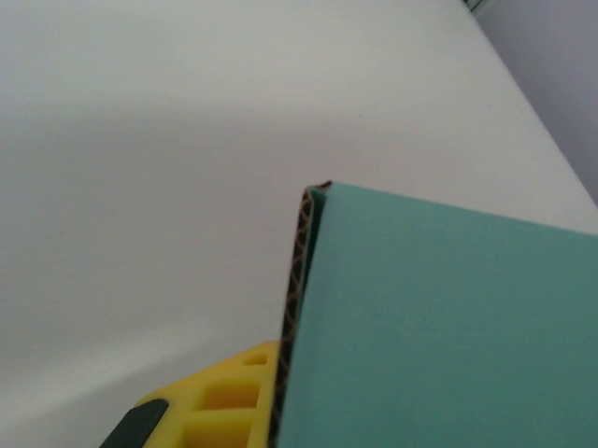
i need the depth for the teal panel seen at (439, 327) 51 mm.
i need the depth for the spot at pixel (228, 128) 268 mm.
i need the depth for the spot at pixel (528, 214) 415 mm.
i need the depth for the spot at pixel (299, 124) 303 mm.
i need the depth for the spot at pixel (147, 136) 235 mm.
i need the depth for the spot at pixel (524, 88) 589 mm.
